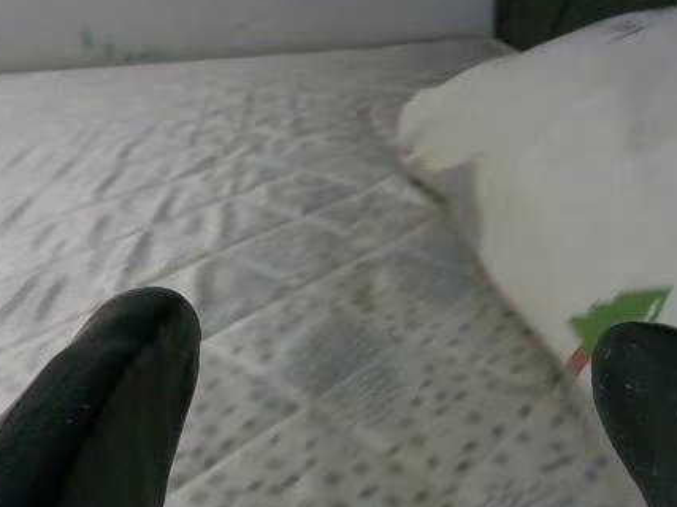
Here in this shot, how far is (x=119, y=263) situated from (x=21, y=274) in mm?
77

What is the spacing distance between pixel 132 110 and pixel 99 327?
3.184 ft

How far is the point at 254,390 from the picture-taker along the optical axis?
37.3 cm

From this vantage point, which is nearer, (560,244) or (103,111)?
(560,244)

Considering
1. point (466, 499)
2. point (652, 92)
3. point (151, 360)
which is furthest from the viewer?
point (652, 92)

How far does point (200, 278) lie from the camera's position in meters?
0.502

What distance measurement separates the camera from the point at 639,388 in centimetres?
8.7

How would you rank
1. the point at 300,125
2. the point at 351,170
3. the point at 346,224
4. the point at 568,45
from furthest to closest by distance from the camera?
1. the point at 300,125
2. the point at 351,170
3. the point at 346,224
4. the point at 568,45

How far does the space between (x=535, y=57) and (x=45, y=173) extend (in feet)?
1.801

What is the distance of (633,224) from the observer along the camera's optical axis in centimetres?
29.0

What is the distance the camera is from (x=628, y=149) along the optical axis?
12.71 inches

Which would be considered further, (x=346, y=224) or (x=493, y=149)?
(x=346, y=224)

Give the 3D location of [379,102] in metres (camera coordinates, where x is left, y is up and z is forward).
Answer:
(-0.059, 0.218, 0.945)

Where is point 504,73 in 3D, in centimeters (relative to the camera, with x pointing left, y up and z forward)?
(-13.3, 14.4, 52.1)

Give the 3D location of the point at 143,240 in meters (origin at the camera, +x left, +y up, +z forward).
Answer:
(0.172, 0.011, 0.573)

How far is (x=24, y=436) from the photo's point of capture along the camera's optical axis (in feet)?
0.207

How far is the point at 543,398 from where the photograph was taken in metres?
0.354

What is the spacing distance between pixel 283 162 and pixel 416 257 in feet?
0.901

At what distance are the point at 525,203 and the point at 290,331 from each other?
0.171 meters

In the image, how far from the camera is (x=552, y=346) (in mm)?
307

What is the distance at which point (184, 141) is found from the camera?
82.5 cm

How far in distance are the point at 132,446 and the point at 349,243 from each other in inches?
18.59

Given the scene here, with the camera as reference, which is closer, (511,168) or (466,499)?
(466,499)
